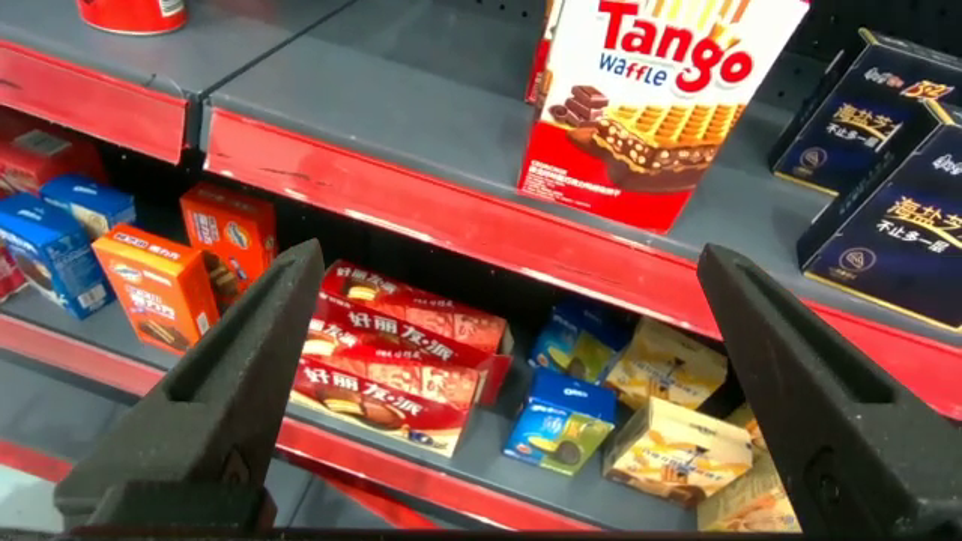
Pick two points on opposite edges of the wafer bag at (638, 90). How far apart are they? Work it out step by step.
Actual size ≈ 10.3 cm
Edge pixels: (545, 65), (738, 118)
Size in the image = √((738 − 545)² + (118 − 65)²) = 200 px
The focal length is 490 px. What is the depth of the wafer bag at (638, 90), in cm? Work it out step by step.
Depth = focal length × actual size ÷ size in the image = 490 × 10.3 ÷ 200 = 25.2 cm
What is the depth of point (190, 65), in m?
0.322
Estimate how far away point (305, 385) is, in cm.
56.4
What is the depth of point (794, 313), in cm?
9.5
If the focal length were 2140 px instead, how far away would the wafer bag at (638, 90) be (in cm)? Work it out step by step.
Depth = focal length × actual size ÷ size in the image = 2140 × 10.3 ÷ 200 = 110.2 cm
